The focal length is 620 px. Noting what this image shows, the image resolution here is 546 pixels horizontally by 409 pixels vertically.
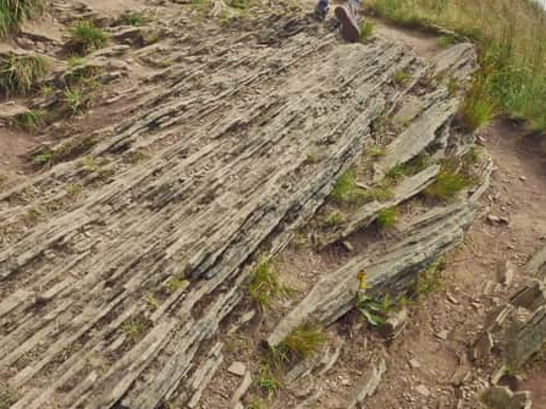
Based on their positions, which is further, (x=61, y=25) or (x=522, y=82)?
(x=522, y=82)

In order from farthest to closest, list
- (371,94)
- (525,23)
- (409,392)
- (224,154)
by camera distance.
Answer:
(525,23) → (371,94) → (224,154) → (409,392)

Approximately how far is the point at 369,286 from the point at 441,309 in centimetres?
76

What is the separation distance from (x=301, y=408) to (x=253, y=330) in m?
0.60

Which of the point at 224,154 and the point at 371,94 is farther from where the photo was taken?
the point at 371,94

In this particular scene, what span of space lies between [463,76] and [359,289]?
14.6 feet

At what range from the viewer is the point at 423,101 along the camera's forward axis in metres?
7.13

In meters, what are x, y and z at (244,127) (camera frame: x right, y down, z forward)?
(-0.27, -0.71, 5.71)

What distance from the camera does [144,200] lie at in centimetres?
472

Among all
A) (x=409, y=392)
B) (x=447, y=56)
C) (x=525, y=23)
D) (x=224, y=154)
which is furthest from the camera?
(x=525, y=23)

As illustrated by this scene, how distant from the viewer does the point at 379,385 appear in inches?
176

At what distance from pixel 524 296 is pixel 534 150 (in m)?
3.08

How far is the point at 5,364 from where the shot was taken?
343cm

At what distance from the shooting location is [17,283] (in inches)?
156

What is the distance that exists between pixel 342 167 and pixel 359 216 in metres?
0.52

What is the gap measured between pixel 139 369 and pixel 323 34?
5305 mm

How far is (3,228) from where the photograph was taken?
4.29 metres

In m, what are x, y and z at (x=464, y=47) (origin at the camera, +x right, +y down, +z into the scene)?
(2.51, -2.11, 8.79)

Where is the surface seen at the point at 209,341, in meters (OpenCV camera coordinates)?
(-0.43, 0.91, 4.06)

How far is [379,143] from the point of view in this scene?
6403 millimetres

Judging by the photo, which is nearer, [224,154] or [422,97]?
[224,154]

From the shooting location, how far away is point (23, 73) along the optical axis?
236 inches

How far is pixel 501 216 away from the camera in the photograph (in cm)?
654
